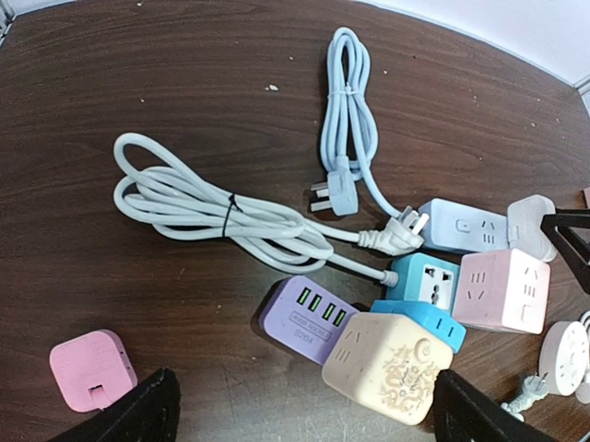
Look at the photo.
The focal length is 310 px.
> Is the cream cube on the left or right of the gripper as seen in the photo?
right
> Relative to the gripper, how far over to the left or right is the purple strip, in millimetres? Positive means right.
-1
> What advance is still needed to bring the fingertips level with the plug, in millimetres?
165
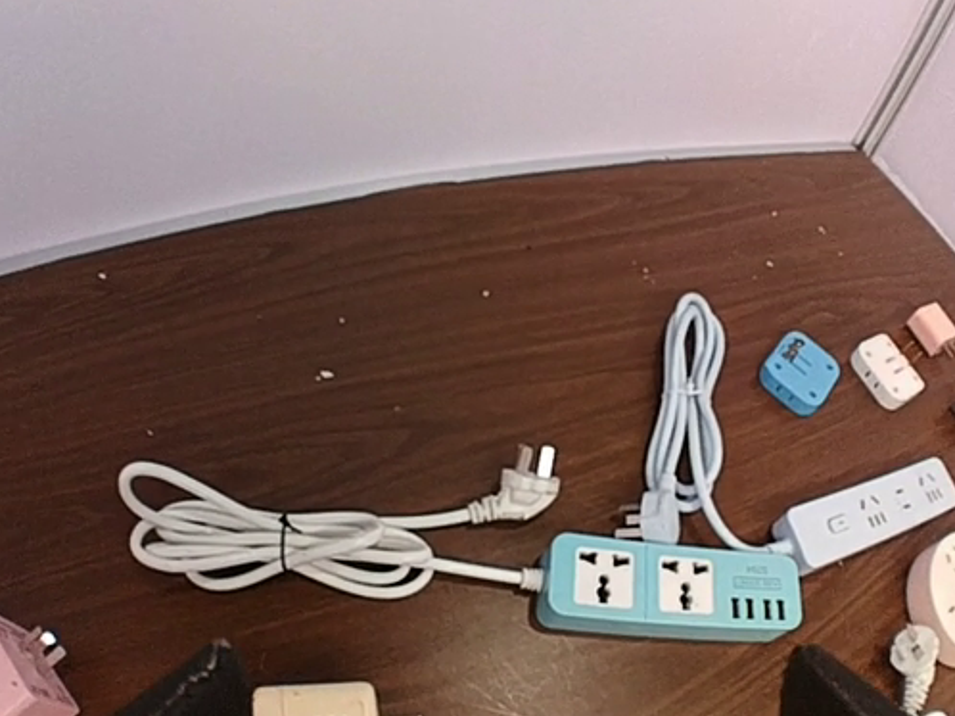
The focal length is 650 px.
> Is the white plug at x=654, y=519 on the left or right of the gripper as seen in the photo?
right
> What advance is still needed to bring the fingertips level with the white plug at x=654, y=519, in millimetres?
228
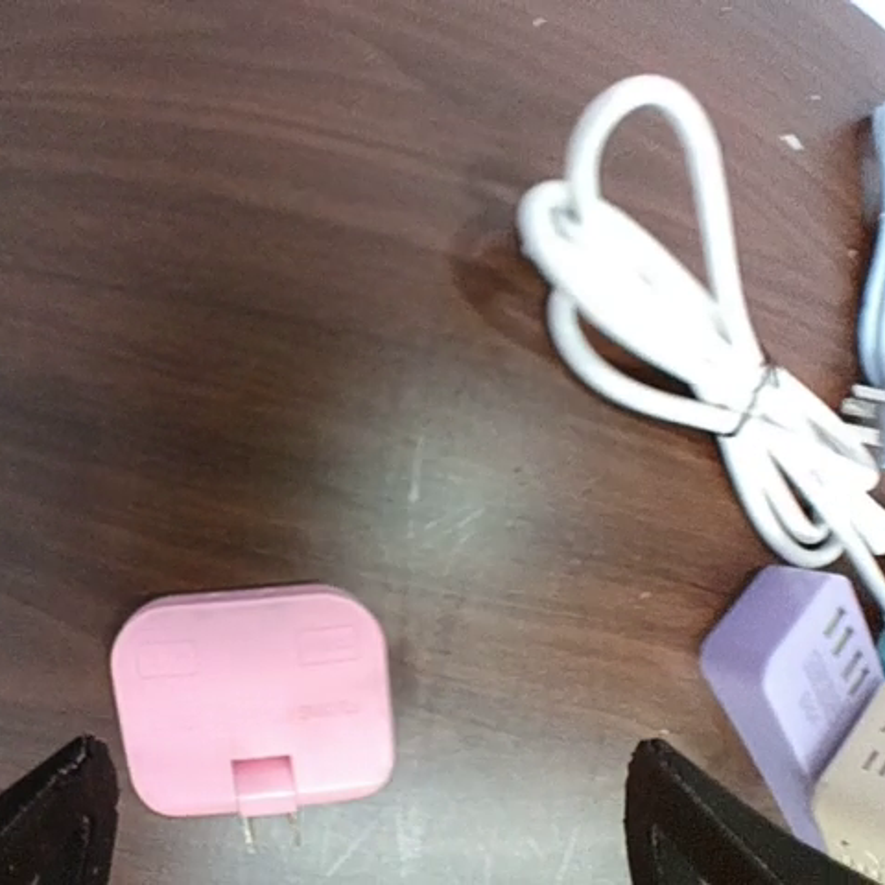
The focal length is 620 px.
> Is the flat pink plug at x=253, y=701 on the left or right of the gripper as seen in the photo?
left
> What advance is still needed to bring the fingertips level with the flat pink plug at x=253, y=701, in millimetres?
38
